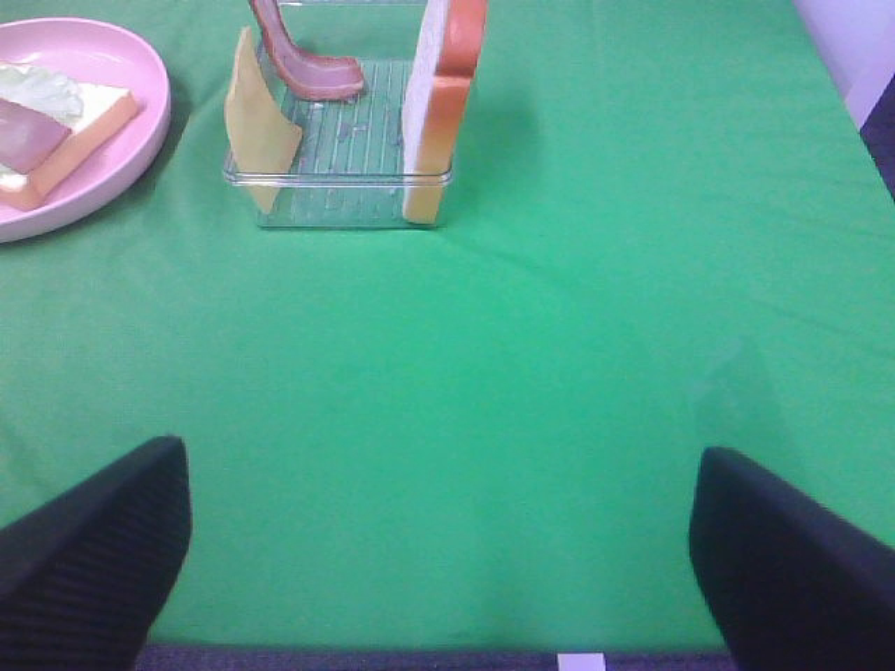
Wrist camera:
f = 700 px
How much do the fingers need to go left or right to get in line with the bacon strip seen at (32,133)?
Roughly 24.8 cm left for the bacon strip seen at (32,133).
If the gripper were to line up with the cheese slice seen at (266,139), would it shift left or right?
The cheese slice seen at (266,139)? left.
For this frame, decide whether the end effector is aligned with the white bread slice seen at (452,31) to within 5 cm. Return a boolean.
false
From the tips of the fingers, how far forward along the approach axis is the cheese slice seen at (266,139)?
About 34.7 cm.
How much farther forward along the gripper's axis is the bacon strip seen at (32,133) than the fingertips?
35.0 cm from the fingertips.
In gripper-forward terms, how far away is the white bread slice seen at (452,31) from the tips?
About 26.7 cm along the axis.
